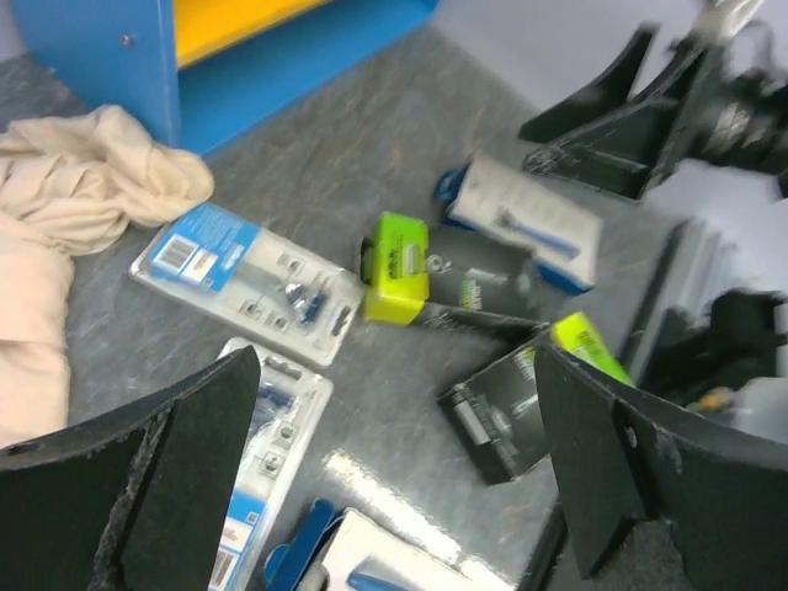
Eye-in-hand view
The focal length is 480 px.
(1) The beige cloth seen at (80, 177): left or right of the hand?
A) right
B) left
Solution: B
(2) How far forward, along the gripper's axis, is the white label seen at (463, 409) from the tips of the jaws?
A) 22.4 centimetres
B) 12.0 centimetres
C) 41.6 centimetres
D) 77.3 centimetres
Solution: B
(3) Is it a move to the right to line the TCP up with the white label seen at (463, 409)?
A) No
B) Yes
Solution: B
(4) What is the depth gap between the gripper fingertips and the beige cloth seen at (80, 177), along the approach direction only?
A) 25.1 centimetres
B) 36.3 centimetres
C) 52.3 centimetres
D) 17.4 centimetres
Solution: A
